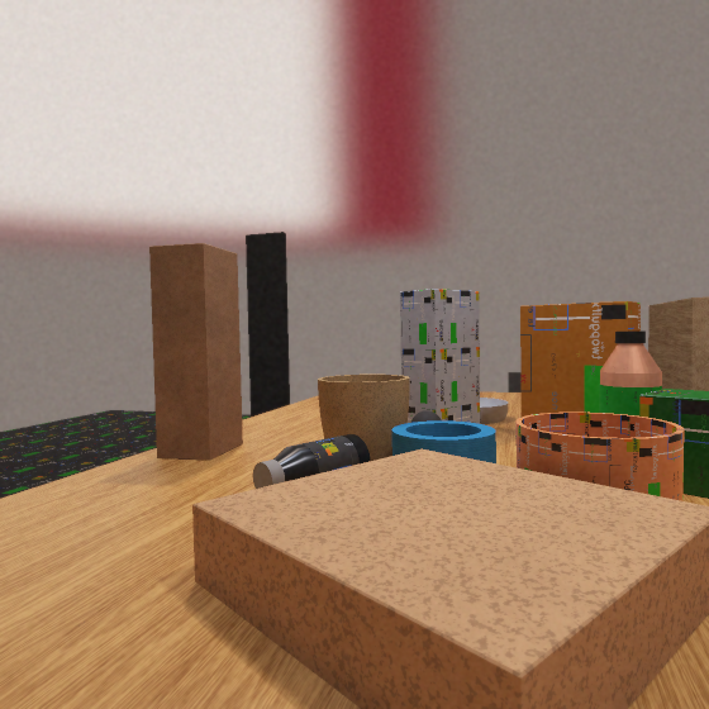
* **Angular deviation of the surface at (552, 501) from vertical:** 90 degrees
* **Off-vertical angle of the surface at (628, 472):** 0 degrees
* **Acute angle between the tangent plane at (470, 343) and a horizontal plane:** 90 degrees
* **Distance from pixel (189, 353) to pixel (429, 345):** 315mm
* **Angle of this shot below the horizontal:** 3 degrees
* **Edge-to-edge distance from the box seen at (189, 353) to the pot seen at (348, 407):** 126mm
